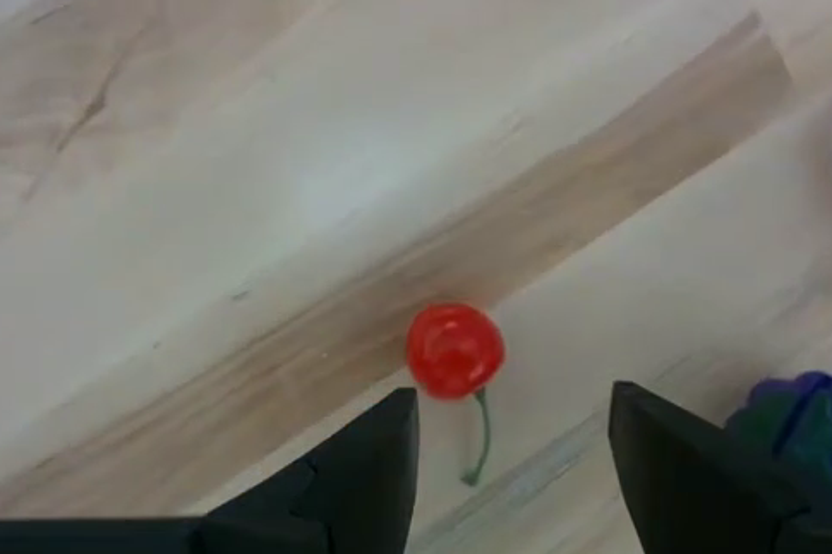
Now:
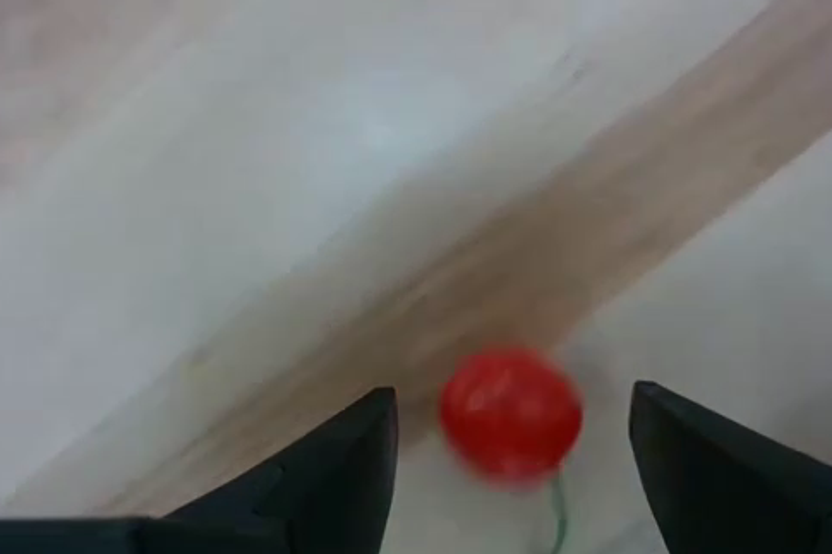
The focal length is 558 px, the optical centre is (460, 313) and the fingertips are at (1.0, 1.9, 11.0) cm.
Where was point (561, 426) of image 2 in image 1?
[490, 362]
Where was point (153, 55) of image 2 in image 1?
[234, 87]
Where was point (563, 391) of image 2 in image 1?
[493, 338]
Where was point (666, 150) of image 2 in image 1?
[573, 183]
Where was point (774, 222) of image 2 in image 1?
[646, 238]
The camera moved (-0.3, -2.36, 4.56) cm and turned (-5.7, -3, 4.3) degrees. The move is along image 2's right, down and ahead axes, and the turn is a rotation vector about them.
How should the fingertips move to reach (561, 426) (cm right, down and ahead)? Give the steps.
Same point in image 1: (490, 362)
Lens distortion: small
With the camera's turn undone = (490, 362) rotated by (5.7, 3, -4.3) degrees = (521, 303)
Parallax in y = 303 − 426 = -123 px
Pixels from centre = 303 − 313 = -10 px
Depth = (focal length × move down − pixels from centre × move ahead) / parallax = (558 × (-2.36) − (-10) × 4.56) / (-123) = (-1316.88 − (-45.6)) / (-123) = -1271.28 / (-123) = 10.3 cm
Right of the camera = (x − centre x) × depth / focal length = (561 − 460) × 10.3 / 558 = 1.9 cm
Down from the camera = (y − centre y) × depth / focal length = (426 − 313) × 10.3 / 558 = 2.1 cm
Offset = (right, down, depth) − fingertips = (1.9, 2.1, 10.3) − (1.0, 1.9, 11.0) = (0.9, 0.2, -0.7) cm
Between the fingers? yes
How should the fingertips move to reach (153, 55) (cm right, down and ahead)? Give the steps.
Same point in image 1: (234, 87)
Lens distortion: small
With the camera's turn undone = (234, 87) rotated by (5.7, 3, -4.3) degrees = (239, 42)
Parallax in x = 239 − 153 = 86 px
Pixels from centre = 239 − 460 = -221 px
Depth = (focal length × move right − pixels from centre × move ahead) / parallax = (558 × (-0.3) − (-221) × 4.56) / 86 = (-167.4 − (-1007.76)) / 86 = 840.36 / 86 = 9.8 cm
Right of the camera = (x − centre x) × depth / focal length = (153 − 460) × 9.8 / 558 = -5.4 cm
Down from the camera = (y − centre y) × depth / focal length = (55 − 313) × 9.8 / 558 = -4.5 cm
Offset = (right, down, depth) − fingertips = (-5.4, -4.5, 9.8) − (1.0, 1.9, 11.0) = (-6.4, -6.4, -1.2) cm
Between the fingers? no
